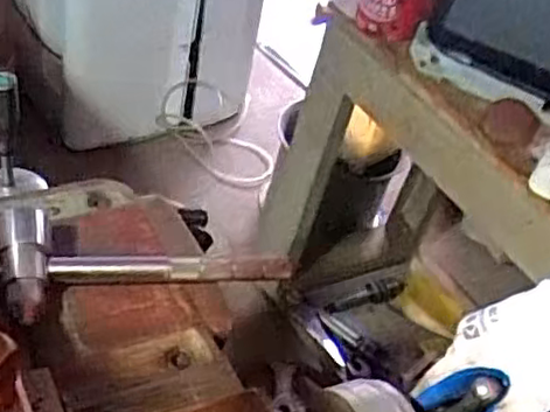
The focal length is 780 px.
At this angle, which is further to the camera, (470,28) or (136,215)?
(470,28)

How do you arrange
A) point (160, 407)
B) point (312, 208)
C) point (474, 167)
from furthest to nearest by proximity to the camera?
point (312, 208) → point (474, 167) → point (160, 407)

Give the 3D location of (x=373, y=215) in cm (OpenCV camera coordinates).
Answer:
(24.4, 2.7, 205.1)

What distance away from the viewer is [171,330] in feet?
1.86

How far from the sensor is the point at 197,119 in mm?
2173

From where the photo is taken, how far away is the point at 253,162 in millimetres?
2249

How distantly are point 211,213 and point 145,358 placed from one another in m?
1.60

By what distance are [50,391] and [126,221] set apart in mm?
222

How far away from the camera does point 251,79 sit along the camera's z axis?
232.8 cm

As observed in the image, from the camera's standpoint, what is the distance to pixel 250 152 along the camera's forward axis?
2.30m

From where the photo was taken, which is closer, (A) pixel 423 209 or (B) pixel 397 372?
(B) pixel 397 372

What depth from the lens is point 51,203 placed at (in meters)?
0.64

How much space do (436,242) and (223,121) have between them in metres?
0.69

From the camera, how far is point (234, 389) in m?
0.53

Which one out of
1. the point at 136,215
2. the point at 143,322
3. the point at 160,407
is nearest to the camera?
the point at 160,407

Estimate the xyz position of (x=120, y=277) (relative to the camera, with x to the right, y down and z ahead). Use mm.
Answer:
(-118, 55, 586)

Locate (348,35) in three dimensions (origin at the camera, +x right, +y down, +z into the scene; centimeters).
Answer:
(12.3, -29.5, 142.2)

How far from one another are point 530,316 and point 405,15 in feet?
3.03

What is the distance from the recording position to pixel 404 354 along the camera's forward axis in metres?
1.85

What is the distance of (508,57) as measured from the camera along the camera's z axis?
135.9cm

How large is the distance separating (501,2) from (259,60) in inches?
43.58

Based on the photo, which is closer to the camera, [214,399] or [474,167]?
[214,399]

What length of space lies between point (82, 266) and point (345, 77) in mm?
972
